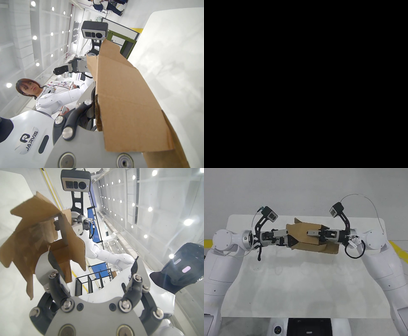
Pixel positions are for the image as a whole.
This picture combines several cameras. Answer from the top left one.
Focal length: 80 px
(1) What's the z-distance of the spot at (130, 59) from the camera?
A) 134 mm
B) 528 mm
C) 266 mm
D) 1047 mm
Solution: B
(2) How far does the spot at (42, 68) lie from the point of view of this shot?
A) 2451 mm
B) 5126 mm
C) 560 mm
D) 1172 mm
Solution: B
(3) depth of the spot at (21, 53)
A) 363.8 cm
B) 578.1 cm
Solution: A
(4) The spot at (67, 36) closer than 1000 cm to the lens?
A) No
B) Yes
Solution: B
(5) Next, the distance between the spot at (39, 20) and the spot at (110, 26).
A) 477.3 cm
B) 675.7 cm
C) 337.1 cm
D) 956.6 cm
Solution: A
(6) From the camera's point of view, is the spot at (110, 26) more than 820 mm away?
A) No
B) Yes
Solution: B
